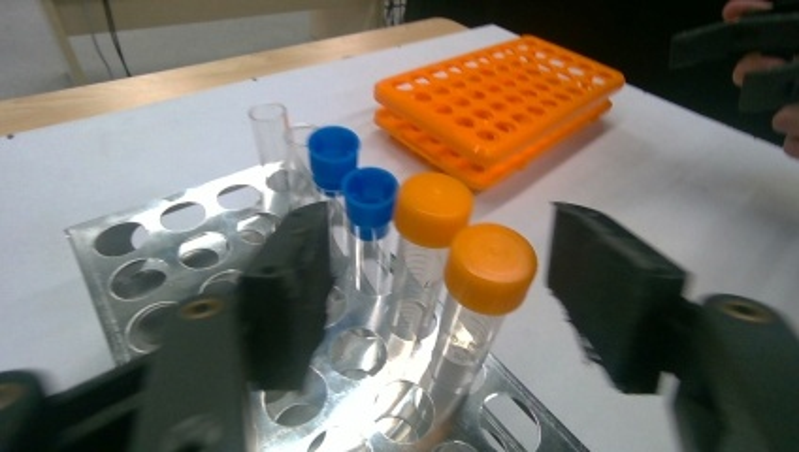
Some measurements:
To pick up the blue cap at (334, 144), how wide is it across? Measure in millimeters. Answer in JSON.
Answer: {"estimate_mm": 14}
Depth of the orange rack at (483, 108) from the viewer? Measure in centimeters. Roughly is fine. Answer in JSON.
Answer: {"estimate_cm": 33}
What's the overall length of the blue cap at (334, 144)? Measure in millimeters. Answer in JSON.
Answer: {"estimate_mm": 21}
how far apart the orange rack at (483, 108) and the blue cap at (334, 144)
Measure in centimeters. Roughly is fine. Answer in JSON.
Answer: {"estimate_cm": 22}
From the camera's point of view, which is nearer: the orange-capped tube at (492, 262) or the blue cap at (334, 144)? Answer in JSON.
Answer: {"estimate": "orange-capped tube"}
